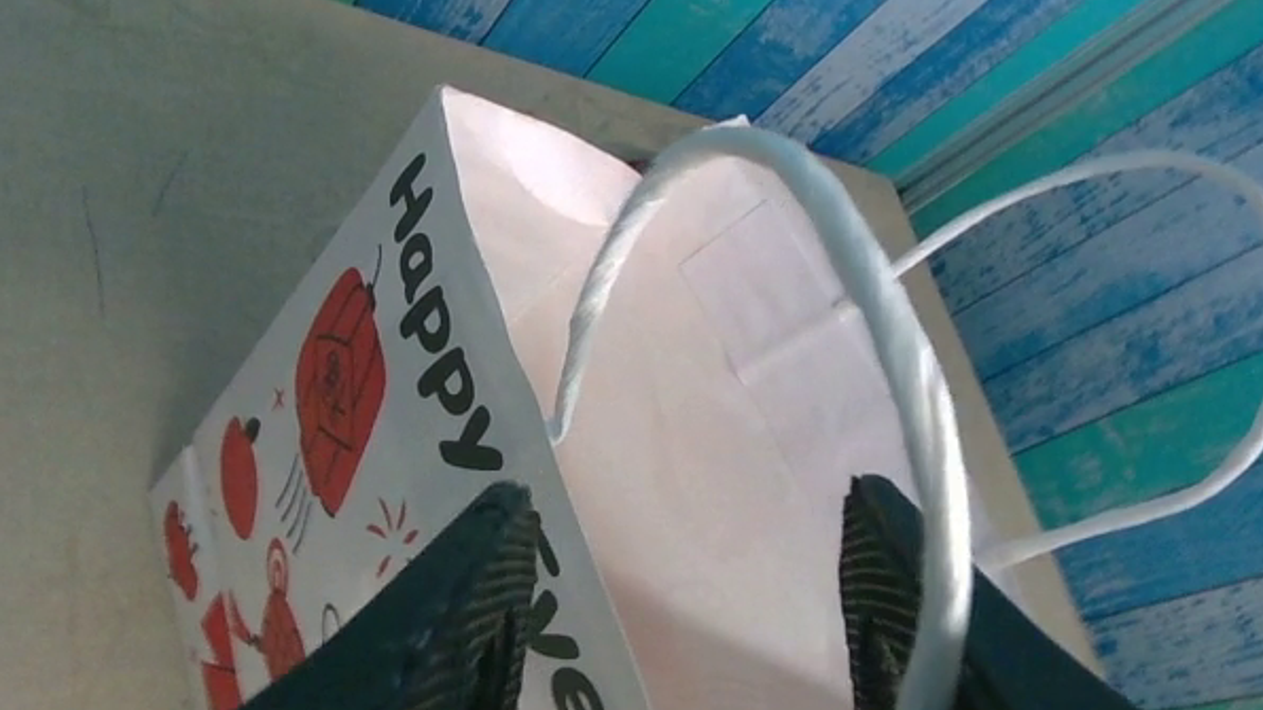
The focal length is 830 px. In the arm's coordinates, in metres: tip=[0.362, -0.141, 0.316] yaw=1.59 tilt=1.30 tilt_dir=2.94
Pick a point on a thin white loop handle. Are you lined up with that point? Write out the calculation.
Thin white loop handle: at (905, 355)
Where the gripper would land if lowered straight down: (687, 521)
Error right in the picture ≈ -0.006 m (as if seen from straight overhead; perspective puts the point's pixel right of the landing spot)
Error up in the picture ≈ 0.000 m
Picture right, in the arm's axes = (cos(yaw), sin(yaw)) = (cos(1.59), sin(1.59)) = (-0.019, 1.000)
Picture up, in the arm's axes = (-sin(yaw), cos(yaw)) = (-1.000, -0.019)
Move = error right · picture right + error up · picture up = -0.006 · (-0.019, 1.000) + 0.000 · (-1.000, -0.019) = (0.000, -0.006) m
Target = tip + move = (0.362, -0.141) + (0.000, -0.006) = (0.362, -0.147) m
Distance to move = √(0.000² + (-0.006)²) = 0.006 m
Lined up (within 0.02 m)? 0.006 < 0.02, so yes
